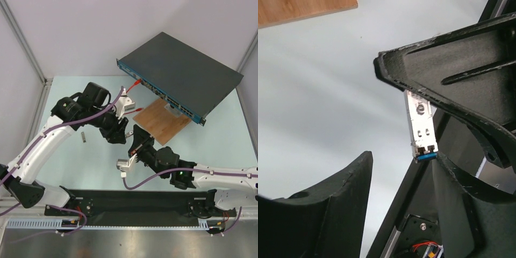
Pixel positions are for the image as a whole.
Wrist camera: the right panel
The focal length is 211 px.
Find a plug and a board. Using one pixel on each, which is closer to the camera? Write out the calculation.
Plug: pixel (420, 121), depth ~ 12.4 cm
Board: pixel (285, 11), depth ~ 33.1 cm
Compare the depths: 12.4 < 33.1
Closer: plug
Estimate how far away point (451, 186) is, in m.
0.090
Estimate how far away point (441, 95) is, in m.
0.120
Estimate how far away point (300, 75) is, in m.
0.356
